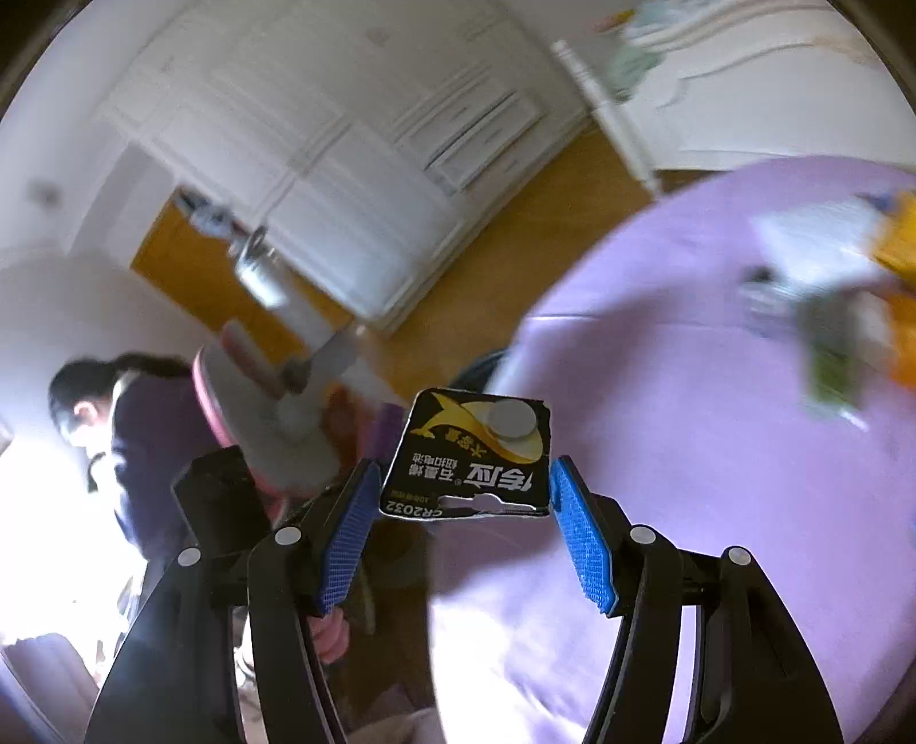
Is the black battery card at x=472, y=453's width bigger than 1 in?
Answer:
Yes.
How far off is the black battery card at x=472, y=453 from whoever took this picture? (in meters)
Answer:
~0.114 m.
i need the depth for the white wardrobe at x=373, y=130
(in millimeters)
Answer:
~1509 mm.
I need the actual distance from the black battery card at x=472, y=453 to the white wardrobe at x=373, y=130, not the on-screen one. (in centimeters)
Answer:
~200.7 cm.
